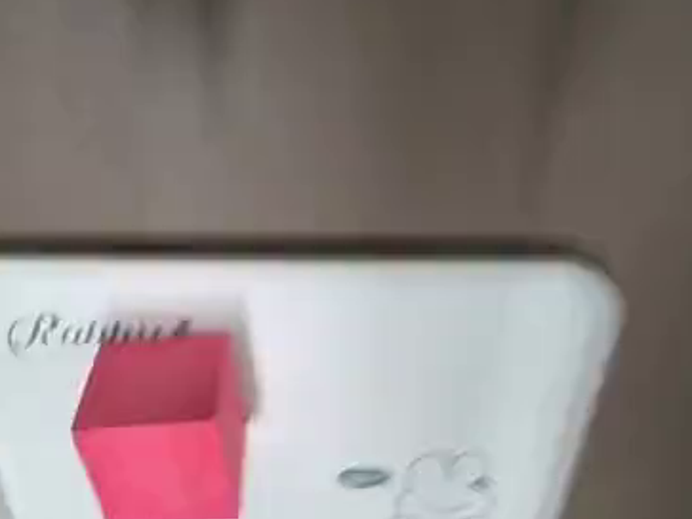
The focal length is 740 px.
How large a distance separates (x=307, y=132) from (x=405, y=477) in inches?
7.78

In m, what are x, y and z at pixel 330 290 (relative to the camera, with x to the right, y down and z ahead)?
(-0.007, 0.014, 0.330)

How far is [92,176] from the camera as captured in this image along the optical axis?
11.80 inches

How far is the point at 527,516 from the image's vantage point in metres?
0.411

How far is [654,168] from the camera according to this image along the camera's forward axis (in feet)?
1.031

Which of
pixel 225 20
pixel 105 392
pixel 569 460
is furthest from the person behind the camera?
pixel 569 460

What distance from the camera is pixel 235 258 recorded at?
0.321 metres

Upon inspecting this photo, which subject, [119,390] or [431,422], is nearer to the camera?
[119,390]

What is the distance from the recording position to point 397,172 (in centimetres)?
30.8

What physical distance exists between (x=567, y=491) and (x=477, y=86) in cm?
23.3

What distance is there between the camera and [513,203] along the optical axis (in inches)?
12.51

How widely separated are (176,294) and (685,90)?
223 millimetres

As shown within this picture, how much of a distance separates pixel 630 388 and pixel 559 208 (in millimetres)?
110

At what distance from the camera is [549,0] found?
280mm

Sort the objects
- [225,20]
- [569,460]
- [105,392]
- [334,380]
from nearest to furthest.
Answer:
[225,20], [105,392], [334,380], [569,460]

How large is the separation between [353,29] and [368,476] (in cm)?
22.9

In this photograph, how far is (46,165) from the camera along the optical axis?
0.296 metres

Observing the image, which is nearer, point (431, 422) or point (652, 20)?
point (652, 20)

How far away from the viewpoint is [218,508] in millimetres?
308

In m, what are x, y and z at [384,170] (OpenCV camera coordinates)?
(0.015, -0.036, 0.307)

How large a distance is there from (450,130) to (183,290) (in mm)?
133

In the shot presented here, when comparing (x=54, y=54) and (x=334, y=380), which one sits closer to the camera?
(x=54, y=54)

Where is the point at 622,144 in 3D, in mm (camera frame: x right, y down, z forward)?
(110, -45, 308)
